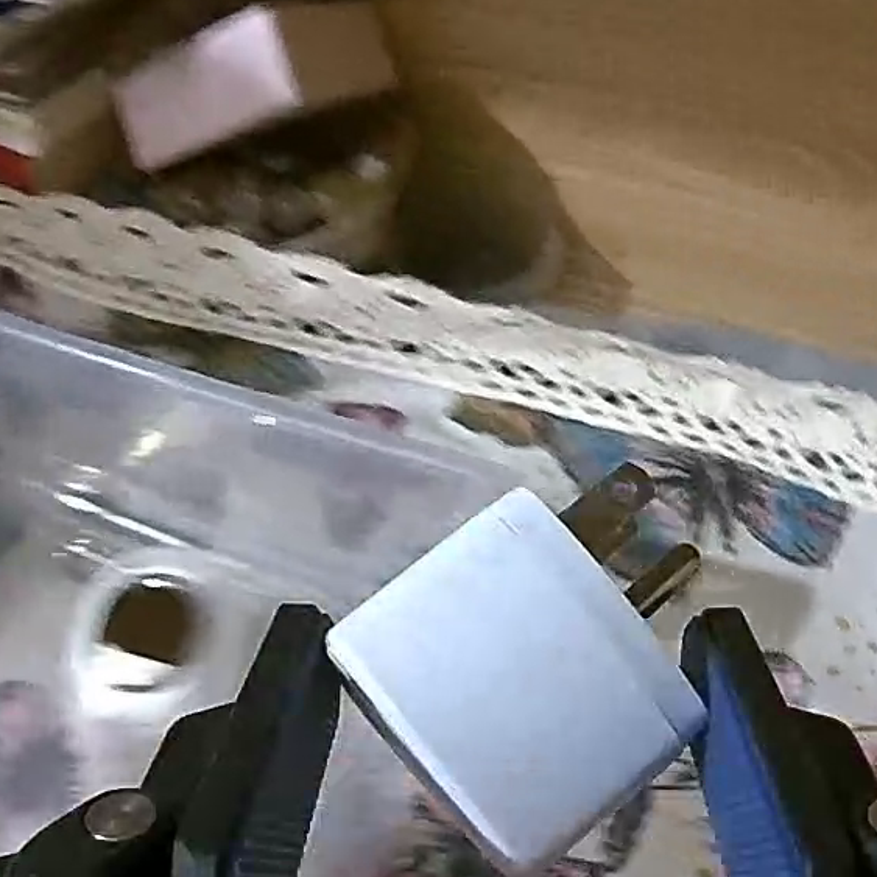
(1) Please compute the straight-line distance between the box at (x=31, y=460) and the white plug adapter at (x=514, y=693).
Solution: 212 millimetres
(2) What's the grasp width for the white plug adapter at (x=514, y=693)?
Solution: 31 millimetres
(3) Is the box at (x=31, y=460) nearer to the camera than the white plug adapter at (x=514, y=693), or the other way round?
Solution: the white plug adapter
